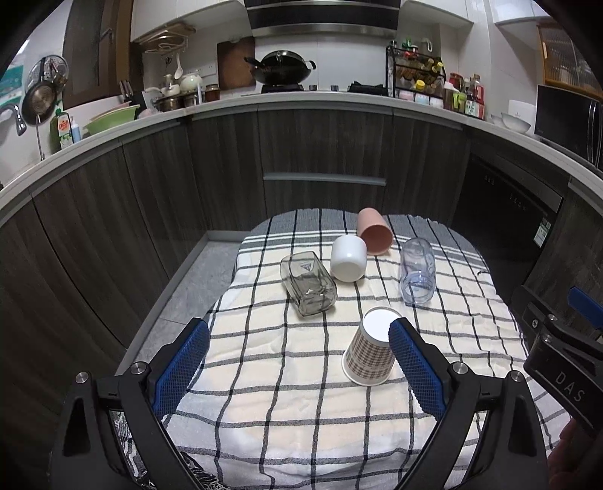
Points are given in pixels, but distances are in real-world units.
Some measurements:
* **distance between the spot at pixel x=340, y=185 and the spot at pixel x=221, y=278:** 75cm
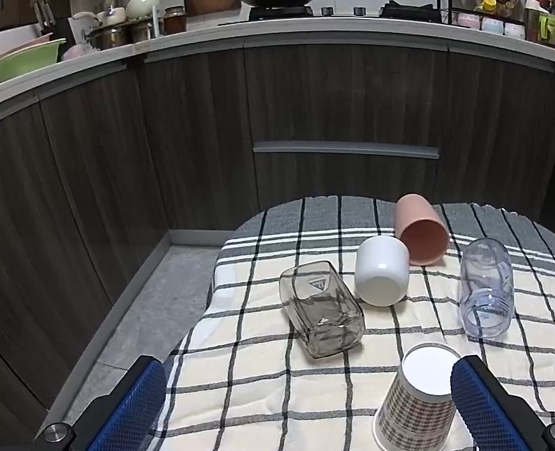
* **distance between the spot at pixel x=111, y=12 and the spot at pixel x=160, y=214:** 101cm
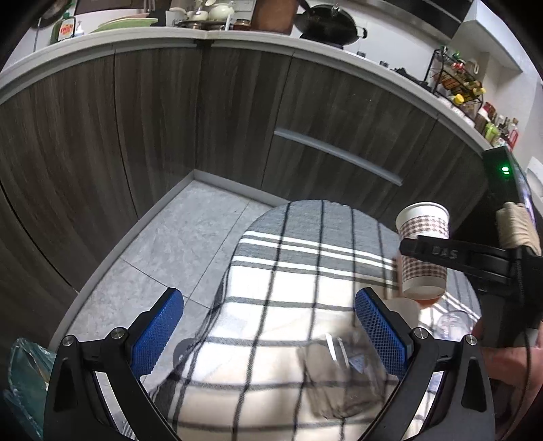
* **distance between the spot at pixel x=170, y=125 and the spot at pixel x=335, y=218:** 73cm
